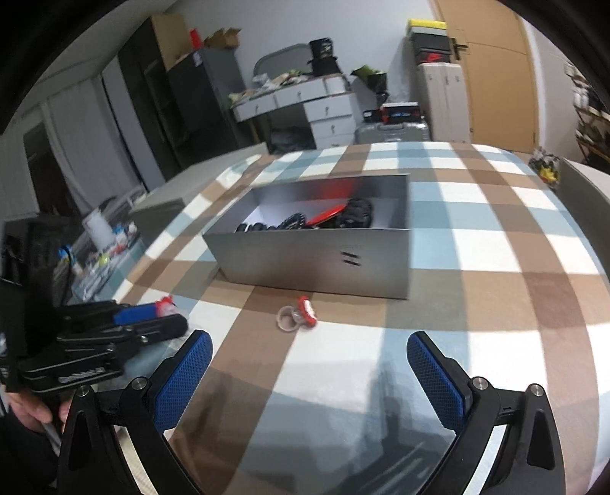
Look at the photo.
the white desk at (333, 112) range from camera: 56.0 inches
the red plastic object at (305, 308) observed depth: 6.7 inches
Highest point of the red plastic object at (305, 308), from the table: 0.8 inches
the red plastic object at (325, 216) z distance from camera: 8.5 inches
